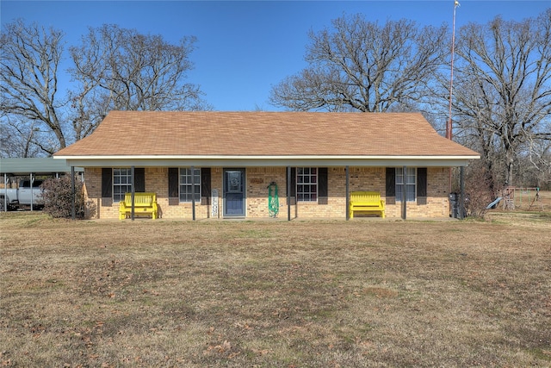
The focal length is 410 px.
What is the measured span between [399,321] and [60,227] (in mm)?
12162

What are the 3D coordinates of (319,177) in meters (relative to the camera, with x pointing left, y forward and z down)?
(-1.78, 16.39, -0.28)

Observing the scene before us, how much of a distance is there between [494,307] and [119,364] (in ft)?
14.8

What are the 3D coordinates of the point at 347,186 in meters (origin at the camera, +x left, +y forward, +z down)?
(-2.71, 15.38, 0.10)

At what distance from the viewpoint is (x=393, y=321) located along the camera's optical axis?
4746 millimetres

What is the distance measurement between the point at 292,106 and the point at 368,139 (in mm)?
16372

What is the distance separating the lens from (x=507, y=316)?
16.2 feet

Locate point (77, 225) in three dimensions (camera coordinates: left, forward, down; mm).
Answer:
(6842, 14148, 1431)

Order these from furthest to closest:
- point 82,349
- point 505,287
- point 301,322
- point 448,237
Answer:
point 448,237 → point 505,287 → point 301,322 → point 82,349

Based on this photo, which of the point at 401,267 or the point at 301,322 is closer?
the point at 301,322

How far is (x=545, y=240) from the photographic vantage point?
36.0 feet

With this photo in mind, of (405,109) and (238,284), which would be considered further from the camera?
(405,109)

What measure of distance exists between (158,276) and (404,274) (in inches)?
163

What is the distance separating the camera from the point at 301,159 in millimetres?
15273

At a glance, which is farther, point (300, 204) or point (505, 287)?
point (300, 204)

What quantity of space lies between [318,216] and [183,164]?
18.7 ft

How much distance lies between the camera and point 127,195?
1602 cm

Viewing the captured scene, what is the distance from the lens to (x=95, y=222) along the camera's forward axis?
1483 cm

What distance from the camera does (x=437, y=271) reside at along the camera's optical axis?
7223mm

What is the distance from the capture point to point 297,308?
5.14 meters

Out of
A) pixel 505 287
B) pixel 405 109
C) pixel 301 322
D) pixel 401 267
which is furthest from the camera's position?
pixel 405 109

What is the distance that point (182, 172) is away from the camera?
16219mm

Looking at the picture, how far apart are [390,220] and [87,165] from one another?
38.1 feet
